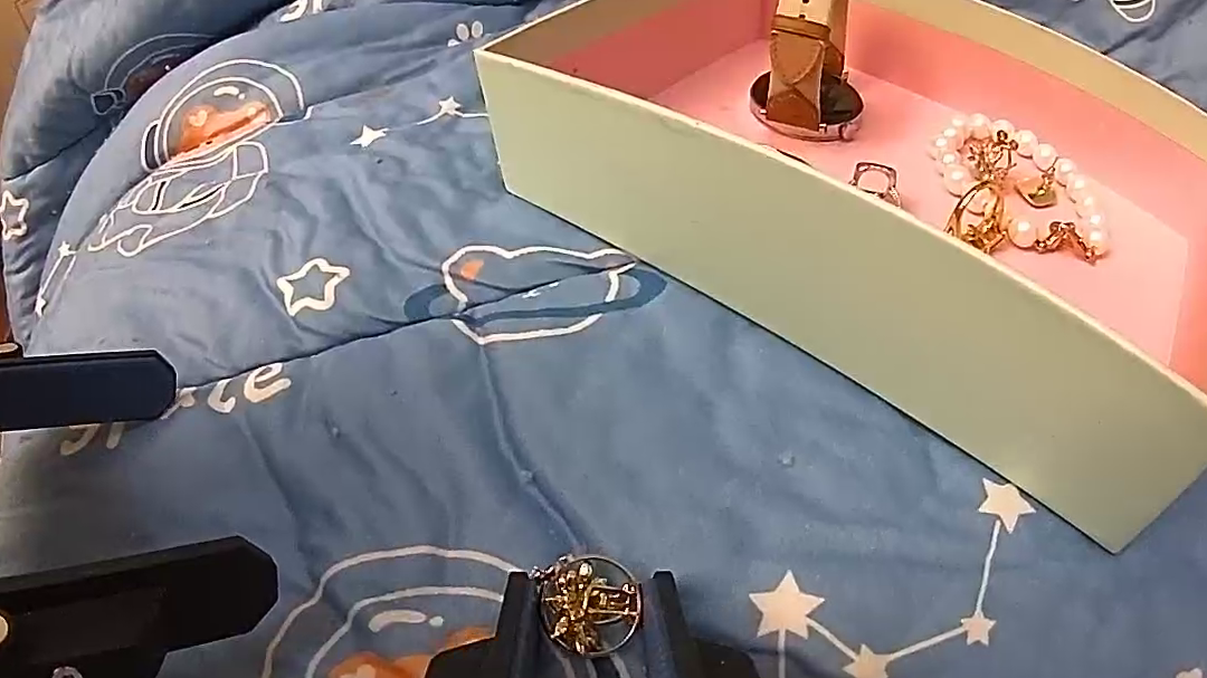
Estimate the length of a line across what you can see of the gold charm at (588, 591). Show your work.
True span ≈ 1.9 cm
Opposite edges: (584, 556), (596, 656)
Span in pixels = √((596 - 584)² + (656 - 556)²) = 101 px
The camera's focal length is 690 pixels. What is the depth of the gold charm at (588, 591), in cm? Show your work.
Depth = focal length × true span / span in pixels = 690 × 1.9 / 101 = 13.0 cm
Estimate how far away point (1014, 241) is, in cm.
17.1
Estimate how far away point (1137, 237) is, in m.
0.17
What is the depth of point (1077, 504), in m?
0.12
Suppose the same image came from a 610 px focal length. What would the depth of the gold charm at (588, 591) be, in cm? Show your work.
Depth = focal length × true span / span in pixels = 610 × 1.9 / 101 = 11.5 cm
